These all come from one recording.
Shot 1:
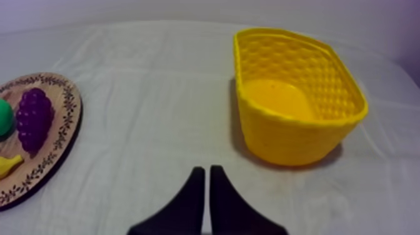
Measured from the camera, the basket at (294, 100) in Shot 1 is 41.9 cm away.
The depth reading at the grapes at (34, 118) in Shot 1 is 27.5 cm.
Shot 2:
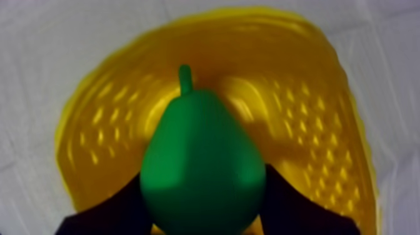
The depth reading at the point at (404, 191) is 23.4 cm.
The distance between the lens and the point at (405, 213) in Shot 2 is 23.5 cm.
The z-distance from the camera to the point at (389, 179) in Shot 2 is 23.3 cm.
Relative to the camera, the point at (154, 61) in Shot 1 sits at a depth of 47.2 cm.
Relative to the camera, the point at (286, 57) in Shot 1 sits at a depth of 41.6 cm.
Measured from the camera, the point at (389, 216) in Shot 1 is 27.2 cm away.
